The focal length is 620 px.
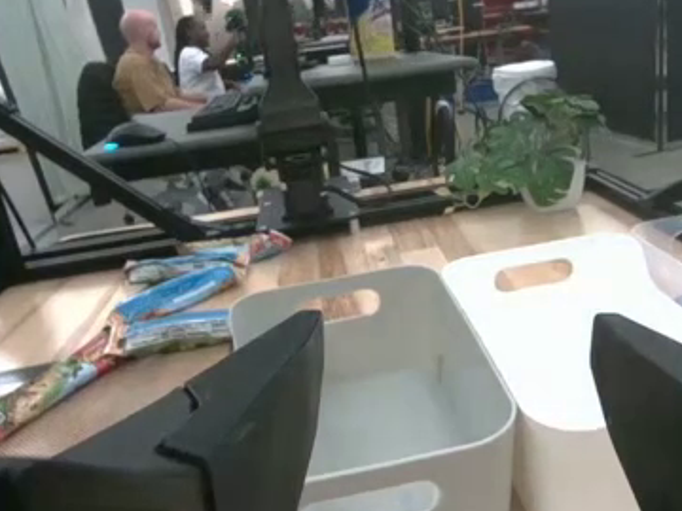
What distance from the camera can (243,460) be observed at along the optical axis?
2.72 inches

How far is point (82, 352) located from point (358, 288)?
0.894 ft

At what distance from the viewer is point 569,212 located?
2.253ft

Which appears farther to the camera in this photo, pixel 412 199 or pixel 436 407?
pixel 412 199

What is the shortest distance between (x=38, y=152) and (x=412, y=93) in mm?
948

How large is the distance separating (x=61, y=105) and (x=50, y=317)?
3.28 m

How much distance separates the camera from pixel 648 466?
0.08m

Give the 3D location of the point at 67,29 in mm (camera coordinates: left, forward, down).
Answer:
(1532, 3537, -1280)

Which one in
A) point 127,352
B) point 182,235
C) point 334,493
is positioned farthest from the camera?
point 182,235

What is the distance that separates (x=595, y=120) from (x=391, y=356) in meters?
0.46

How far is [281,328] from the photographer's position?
9.7 cm

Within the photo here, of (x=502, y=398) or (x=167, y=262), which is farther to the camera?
(x=167, y=262)

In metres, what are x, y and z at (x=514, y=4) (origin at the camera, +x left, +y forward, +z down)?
(-0.995, 3.365, -1.439)

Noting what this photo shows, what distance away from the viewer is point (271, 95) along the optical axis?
2.269ft

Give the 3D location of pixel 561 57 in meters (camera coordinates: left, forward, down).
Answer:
(-1.337, 3.541, -1.198)

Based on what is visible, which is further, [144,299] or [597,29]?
[597,29]

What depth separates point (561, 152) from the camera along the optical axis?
27.03 inches

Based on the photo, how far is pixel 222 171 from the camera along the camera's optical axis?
4.035ft

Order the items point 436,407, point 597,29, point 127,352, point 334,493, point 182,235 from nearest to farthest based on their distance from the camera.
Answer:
point 334,493 < point 436,407 < point 127,352 < point 182,235 < point 597,29

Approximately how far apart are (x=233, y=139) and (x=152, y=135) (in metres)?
0.17

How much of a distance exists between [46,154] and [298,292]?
44.7cm

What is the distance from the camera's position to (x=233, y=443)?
66 millimetres

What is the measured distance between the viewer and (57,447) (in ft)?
1.45
